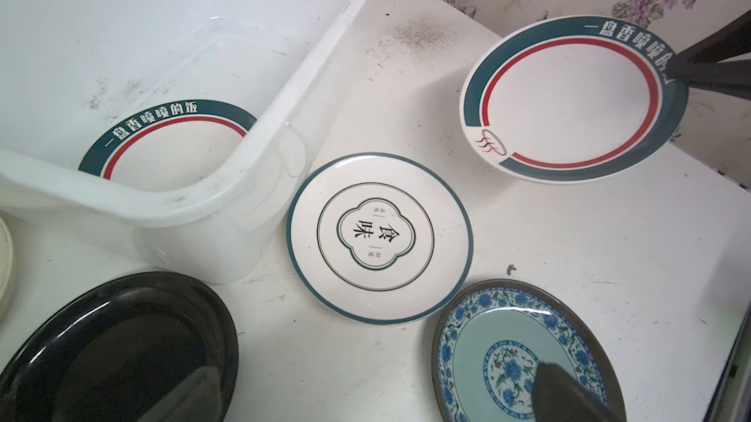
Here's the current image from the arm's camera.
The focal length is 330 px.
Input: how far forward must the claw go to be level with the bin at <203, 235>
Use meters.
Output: In the gripper's forward direction, the gap from the tips to the bin at <203, 235> measures 0.112 m.
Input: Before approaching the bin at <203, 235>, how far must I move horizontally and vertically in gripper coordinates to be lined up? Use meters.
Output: The sideways and vertical offset from the gripper's axis to the bin at <203, 235> is 0.108 m to the left and 0.022 m down.
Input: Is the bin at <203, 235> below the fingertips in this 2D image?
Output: No.
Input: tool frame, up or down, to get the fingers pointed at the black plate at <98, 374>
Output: In the gripper's own frame, pointing straight at the black plate at <98, 374> requires the gripper to move down.
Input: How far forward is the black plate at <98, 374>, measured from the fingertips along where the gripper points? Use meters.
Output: Along the gripper's pointing direction, the black plate at <98, 374> lies ahead of the fingertips by 0.095 m.
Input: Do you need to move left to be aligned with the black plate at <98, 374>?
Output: Yes
